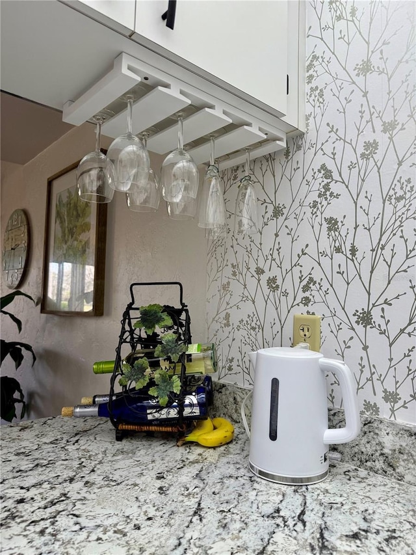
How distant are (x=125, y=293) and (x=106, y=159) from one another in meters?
0.88

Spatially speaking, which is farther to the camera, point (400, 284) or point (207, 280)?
point (207, 280)

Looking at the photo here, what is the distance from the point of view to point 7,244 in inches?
118

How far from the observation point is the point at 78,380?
1869 millimetres

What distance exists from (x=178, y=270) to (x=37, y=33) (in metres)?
0.83

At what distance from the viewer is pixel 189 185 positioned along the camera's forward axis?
2.68 ft

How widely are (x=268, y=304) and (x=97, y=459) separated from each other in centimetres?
55

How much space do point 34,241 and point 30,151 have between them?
63 cm

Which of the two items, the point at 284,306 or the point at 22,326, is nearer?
the point at 284,306

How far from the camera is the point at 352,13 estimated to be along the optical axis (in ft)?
2.97

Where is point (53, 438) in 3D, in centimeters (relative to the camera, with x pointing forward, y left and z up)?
(91, 37, -39)

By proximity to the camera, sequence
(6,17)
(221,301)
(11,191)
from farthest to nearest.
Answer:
(11,191)
(221,301)
(6,17)

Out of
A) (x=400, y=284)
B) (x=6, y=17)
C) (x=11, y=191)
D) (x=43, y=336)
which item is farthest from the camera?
(x=11, y=191)

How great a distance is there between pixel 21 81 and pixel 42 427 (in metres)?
0.82

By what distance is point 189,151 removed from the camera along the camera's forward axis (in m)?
1.03

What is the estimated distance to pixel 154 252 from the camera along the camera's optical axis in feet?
4.80

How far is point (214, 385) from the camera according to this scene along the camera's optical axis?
113cm

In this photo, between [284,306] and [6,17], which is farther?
[284,306]

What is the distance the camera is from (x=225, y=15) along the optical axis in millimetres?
768

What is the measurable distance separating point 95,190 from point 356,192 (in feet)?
1.89

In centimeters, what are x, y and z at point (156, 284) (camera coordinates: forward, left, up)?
(103, 14, -2)

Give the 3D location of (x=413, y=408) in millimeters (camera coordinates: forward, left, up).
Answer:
(738, -400, -255)

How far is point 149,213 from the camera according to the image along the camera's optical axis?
1499 mm
